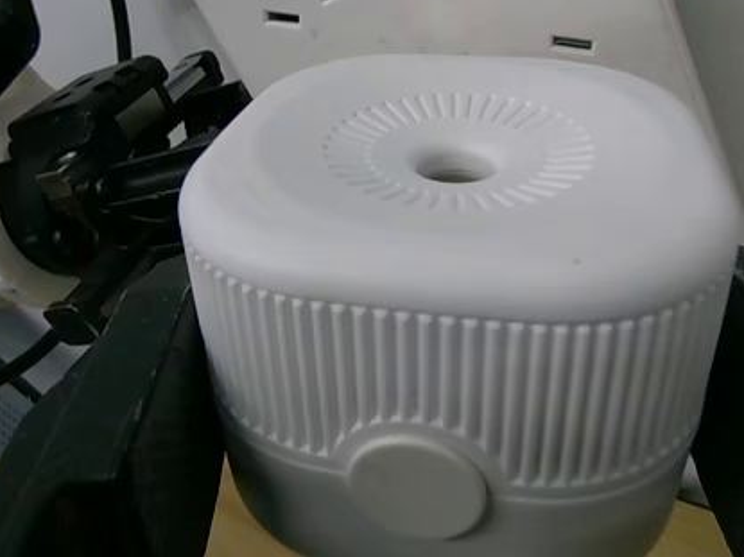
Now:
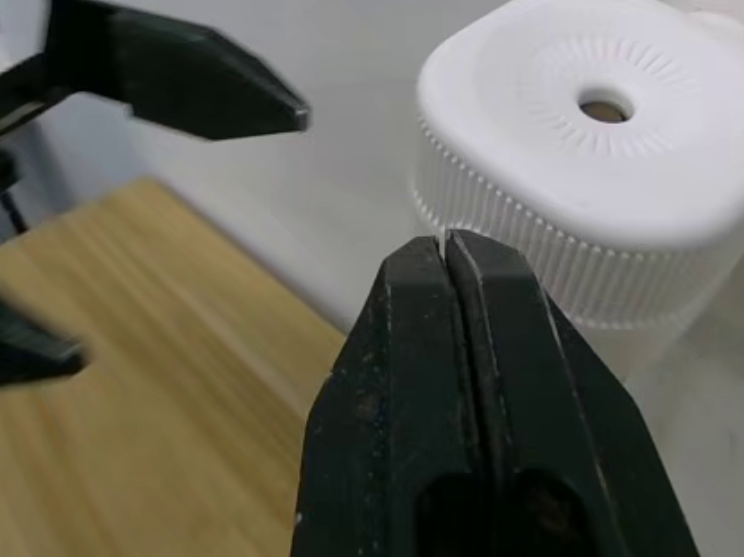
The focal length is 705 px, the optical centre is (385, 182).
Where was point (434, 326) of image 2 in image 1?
on the gripper
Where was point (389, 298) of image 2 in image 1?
on the gripper
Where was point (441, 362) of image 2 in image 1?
on the gripper
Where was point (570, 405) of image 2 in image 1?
on the gripper
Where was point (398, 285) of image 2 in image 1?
on the gripper
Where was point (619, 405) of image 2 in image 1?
on the gripper
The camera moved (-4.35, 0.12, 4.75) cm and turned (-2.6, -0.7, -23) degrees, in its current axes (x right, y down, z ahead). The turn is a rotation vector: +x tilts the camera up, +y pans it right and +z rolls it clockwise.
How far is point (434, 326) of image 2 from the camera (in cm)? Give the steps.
Match in image 1: it moves with the camera, so can't triangulate
Depth ≈ 7.2 cm
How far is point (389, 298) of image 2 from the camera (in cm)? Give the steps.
Match in image 1: it moves with the camera, so can't triangulate
Depth ≈ 7.7 cm
